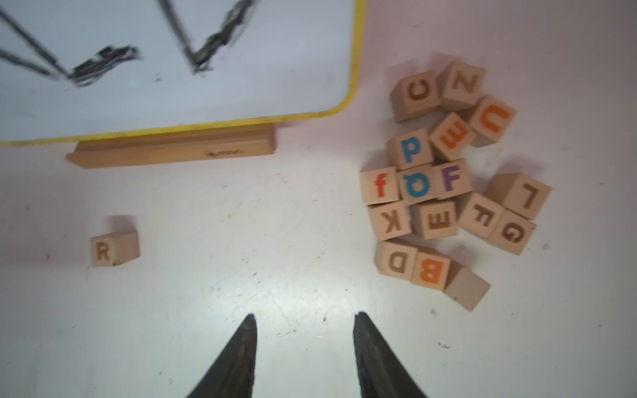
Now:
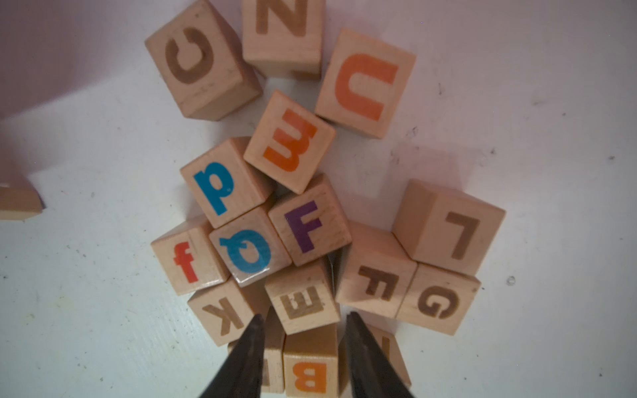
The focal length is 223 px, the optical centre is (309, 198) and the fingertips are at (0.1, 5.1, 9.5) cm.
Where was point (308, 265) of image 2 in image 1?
[445, 200]
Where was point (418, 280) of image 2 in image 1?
[504, 217]
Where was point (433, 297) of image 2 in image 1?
[510, 229]
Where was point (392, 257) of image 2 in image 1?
[493, 201]
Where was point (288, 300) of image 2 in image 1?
[431, 217]
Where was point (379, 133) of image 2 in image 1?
[496, 139]
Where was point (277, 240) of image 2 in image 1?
[434, 182]
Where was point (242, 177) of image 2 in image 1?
[425, 146]
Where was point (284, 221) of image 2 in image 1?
[440, 172]
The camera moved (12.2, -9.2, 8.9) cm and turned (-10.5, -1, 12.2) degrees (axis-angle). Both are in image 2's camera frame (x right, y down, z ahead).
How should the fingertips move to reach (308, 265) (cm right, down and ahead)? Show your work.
Same point in image 1: (445, 200)
Lens distortion: small
With the camera's turn undone = (445, 200) rotated by (10.5, 1, -12.2) degrees = (447, 128)
Shift in x = 447 − 308 = 139 px
Pixels from centre = 447 − 309 = 138 px
Depth = (focal length × move right − pixels from centre × move ahead) / shift = (223 × 12.2 − 138 × 8.9) / 139 = (2720.6 − 1228.2) / 139 = 1492.4 / 139 = 10.7 cm
Right of the camera ≈ 0.0 cm
Down from the camera ≈ 3.0 cm
Offset = (right, down, depth) − fingertips = (0.0, 3.0, 10.7) − (0.1, 5.1, 9.5) = (-0.1, -2.1, 1.2) cm
Between the fingers? no
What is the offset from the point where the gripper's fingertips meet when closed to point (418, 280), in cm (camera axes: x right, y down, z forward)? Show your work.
Same point in image 1: (504, 217)
Lens distortion: small
With the camera's turn undone = (504, 217) rotated by (10.5, 1, -12.2) degrees = (510, 133)
Shift in y = 133 − 280 = -147 px
Pixels from centre = 133 − 198 = -65 px
Depth = (focal length × move down − pixels from centre × move ahead) / shift = (223 × (-9.2) − (-65) × 8.9) / (-147) = (-2051.6 − (-578.5)) / (-147) = -1473.1 / (-147) = 10.0 cm
Right of the camera ≈ 4.9 cm
Down from the camera ≈ 3.4 cm
Offset = (right, down, depth) − fingertips = (4.9, 3.4, 10.0) − (0.1, 5.1, 9.5) = (4.8, -1.7, 0.5) cm
Between the fingers? maybe
